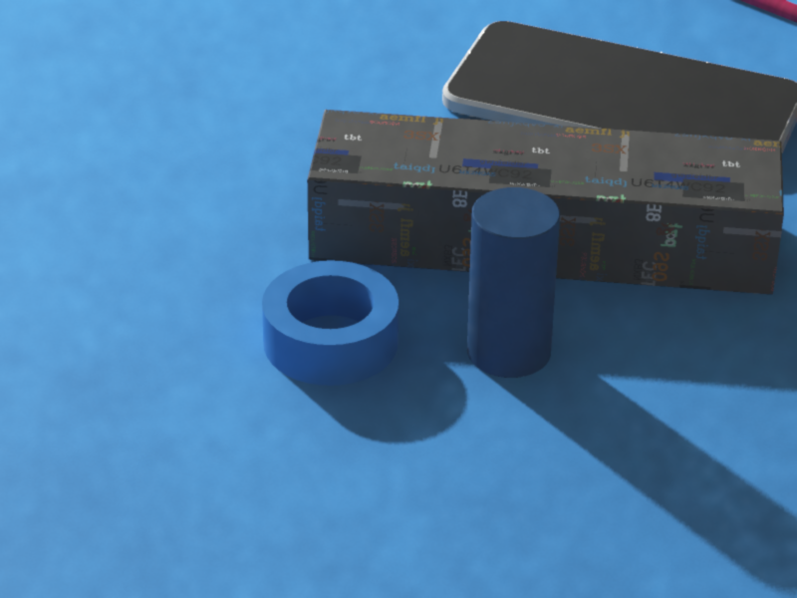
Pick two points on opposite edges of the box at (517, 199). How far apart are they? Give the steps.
True size ≈ 17.9 cm
Edge pixels: (306, 184), (782, 218)
Apparent size = √((782 − 306)² + (218 − 184)²) = 477 px
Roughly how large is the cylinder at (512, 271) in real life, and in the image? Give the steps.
True size ≈ 7.0 cm
Edge pixels: (509, 377), (516, 188)
Apparent size = √((516 − 509)² + (377 − 188)²) = 189 px
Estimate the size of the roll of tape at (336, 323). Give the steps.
True size ≈ 4.9 cm
Edge pixels: (263, 323), (398, 323)
Apparent size = 398 − 263 = 135 px
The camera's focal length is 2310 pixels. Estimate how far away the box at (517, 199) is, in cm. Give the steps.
Depth = focal length × true size ÷ apparent size = 2310 × 17.9 ÷ 477 = 86.7 cm
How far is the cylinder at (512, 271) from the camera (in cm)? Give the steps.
Depth = focal length × true size ÷ apparent size = 2310 × 7.0 ÷ 189 = 85.6 cm
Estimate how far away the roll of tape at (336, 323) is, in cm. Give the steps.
Depth = focal length × true size ÷ apparent size = 2310 × 4.9 ÷ 135 = 83.8 cm
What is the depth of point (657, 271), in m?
0.88
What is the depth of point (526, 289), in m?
0.82
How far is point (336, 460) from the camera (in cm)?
80.4
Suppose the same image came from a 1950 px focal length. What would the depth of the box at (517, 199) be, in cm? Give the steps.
Depth = focal length × true size ÷ apparent size = 1950 × 17.9 ÷ 477 = 73.2 cm
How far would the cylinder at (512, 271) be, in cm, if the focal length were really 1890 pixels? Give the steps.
Depth = focal length × true size ÷ apparent size = 1890 × 7.0 ÷ 189 = 70.0 cm
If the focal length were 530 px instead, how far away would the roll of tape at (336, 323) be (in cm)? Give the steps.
Depth = focal length × true size ÷ apparent size = 530 × 4.9 ÷ 135 = 19.2 cm
